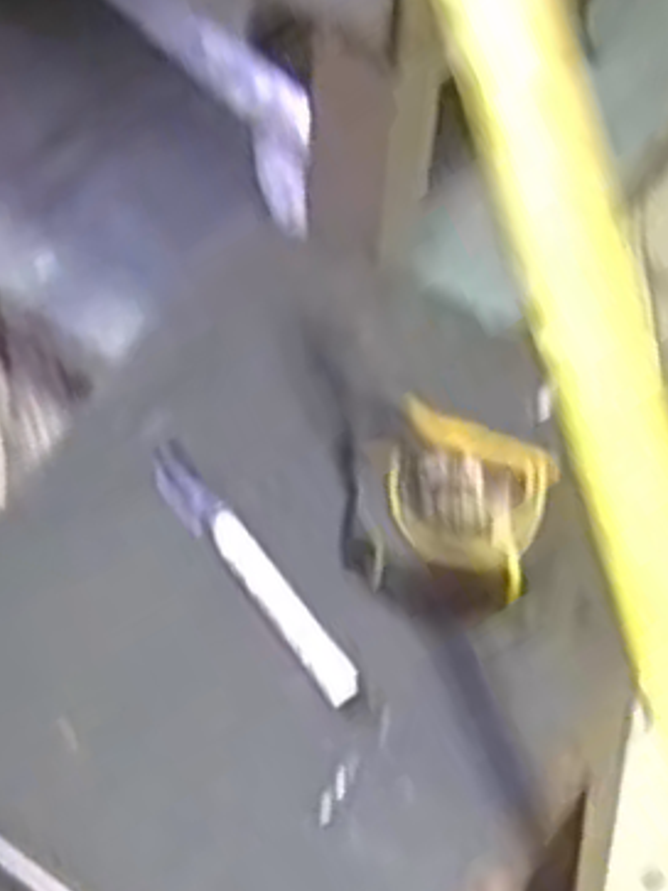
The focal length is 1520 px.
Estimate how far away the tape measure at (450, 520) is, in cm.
58.5
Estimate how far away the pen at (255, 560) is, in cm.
59.4
